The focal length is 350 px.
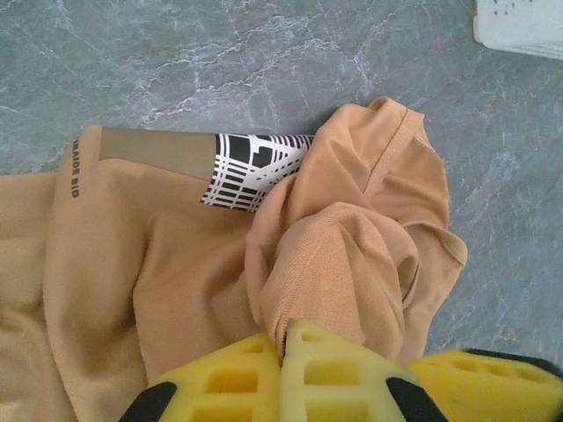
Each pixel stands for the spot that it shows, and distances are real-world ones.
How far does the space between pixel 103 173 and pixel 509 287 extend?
1.276 feet

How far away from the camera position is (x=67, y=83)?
147 mm

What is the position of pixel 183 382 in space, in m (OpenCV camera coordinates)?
(-0.018, 0.033, 0.066)

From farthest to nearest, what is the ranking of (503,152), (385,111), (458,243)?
(503,152) > (458,243) > (385,111)

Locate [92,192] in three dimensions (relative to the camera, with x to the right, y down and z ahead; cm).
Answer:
(-7.6, -0.8, 14.3)

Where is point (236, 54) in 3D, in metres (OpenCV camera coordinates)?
(-0.022, -0.085, 0.186)

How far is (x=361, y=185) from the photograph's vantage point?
0.694ft

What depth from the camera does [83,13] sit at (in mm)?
148

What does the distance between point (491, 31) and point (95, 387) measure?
1.202 feet

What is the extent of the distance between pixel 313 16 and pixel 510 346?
1.235ft

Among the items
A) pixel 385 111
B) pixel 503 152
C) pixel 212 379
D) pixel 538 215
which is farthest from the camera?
pixel 538 215

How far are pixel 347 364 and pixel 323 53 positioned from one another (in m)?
0.196

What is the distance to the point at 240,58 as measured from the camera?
0.187 m

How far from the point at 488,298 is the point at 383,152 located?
0.212m

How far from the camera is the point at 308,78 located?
21.1cm

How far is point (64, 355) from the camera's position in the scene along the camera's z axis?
14.5 centimetres

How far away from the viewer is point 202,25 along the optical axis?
17.6 cm

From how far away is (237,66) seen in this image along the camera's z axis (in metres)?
0.186

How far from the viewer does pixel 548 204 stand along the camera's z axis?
1.283 feet

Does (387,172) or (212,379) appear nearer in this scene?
(212,379)

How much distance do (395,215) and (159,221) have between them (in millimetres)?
161

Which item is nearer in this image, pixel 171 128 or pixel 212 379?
pixel 212 379
